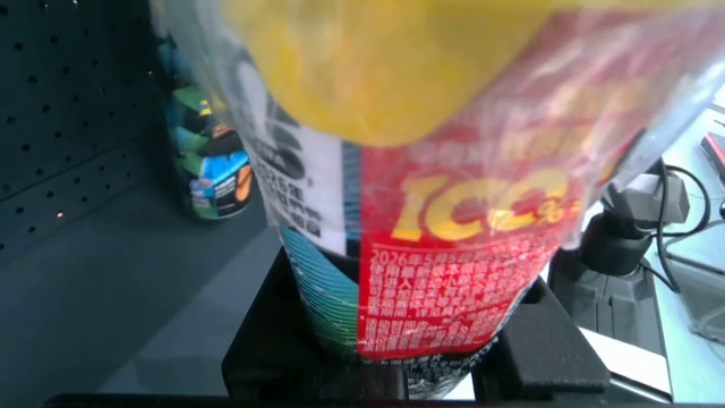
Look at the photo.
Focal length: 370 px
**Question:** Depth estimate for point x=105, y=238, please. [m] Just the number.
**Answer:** 0.342

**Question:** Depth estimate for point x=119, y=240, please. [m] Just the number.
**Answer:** 0.343

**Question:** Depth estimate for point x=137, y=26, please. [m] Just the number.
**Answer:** 0.335

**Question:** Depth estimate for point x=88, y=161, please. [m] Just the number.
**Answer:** 0.338

